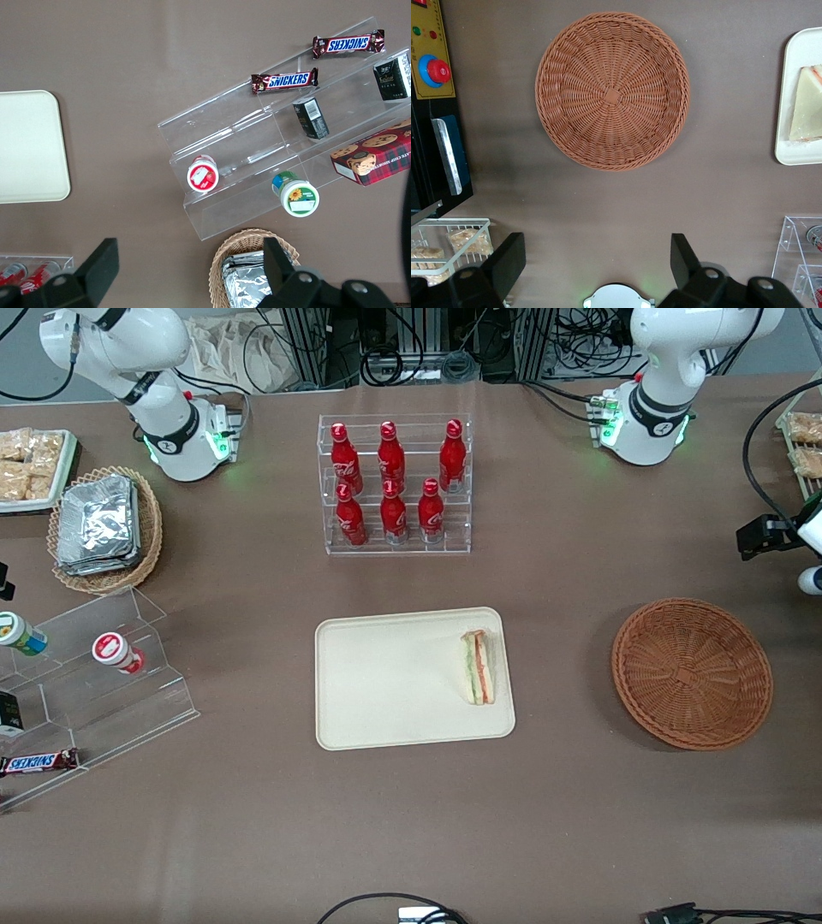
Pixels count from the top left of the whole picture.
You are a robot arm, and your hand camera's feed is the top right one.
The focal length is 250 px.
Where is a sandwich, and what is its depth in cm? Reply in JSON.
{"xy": [807, 106], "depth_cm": 47.8}
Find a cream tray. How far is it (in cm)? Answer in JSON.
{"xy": [791, 151], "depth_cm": 52.6}
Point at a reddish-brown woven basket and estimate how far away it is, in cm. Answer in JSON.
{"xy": [612, 96], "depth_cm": 50.7}
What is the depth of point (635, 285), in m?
0.680
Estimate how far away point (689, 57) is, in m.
0.486
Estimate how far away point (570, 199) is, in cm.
61.0
